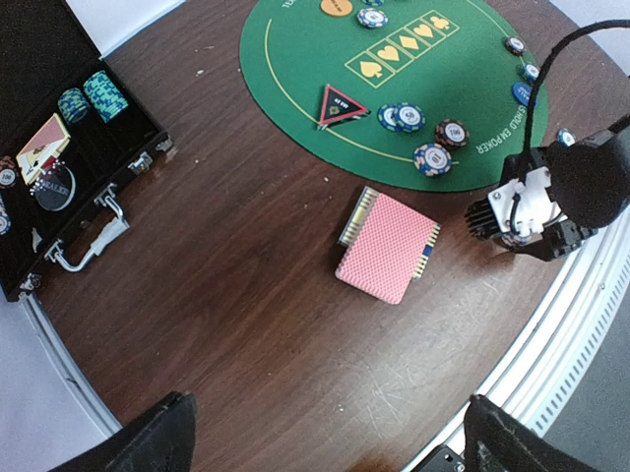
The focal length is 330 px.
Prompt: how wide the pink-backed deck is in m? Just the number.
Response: 0.064

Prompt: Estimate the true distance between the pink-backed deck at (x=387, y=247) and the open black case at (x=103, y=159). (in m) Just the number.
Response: 0.351

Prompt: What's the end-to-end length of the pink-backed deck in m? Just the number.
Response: 0.093

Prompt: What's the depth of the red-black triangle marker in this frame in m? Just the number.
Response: 0.371

